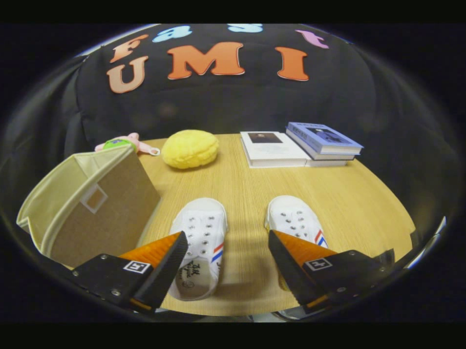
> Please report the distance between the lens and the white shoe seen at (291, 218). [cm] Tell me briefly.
About 15.5 cm.
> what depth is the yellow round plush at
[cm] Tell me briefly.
About 28.7 cm.
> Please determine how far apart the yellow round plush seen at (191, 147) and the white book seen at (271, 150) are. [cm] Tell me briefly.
20.9 cm
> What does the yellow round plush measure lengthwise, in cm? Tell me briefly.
Around 13.4 cm long.
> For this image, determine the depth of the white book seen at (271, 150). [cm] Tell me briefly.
About 34.1 cm from the camera.
